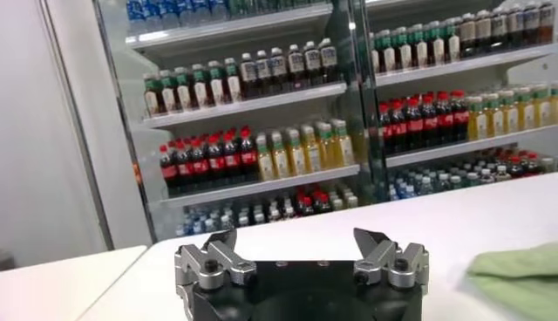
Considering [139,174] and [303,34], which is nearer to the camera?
[139,174]

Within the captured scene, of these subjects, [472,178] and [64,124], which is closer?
[472,178]

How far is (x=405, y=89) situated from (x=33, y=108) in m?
2.234

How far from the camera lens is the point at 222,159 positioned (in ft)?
4.120

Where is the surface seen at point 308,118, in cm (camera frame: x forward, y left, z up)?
(155.8, -15.7, 25.3)

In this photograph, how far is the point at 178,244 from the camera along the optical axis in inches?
21.04

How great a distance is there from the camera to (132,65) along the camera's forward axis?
4.023 ft

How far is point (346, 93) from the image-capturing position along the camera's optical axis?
1262 millimetres

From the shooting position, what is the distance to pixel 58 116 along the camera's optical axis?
5.890 feet

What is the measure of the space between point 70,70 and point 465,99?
7.288 ft

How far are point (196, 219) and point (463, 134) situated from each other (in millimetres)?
1321

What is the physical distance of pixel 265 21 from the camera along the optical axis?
122.4 centimetres

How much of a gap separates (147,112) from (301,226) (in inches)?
40.17

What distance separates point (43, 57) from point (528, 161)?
106.26 inches

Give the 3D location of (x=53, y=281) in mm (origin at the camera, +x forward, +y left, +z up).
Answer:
(477, 378, -194)

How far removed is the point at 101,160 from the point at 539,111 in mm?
2394

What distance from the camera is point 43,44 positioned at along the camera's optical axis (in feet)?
5.695

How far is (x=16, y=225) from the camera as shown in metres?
1.872

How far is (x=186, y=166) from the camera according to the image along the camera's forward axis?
1.252 m

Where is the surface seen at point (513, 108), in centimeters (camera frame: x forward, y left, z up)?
(126.9, -104.7, 25.1)

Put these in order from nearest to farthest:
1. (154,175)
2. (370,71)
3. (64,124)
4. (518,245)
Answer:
(518,245)
(370,71)
(154,175)
(64,124)

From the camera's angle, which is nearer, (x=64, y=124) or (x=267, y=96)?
(x=267, y=96)

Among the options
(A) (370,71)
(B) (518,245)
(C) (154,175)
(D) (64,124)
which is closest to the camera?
(B) (518,245)
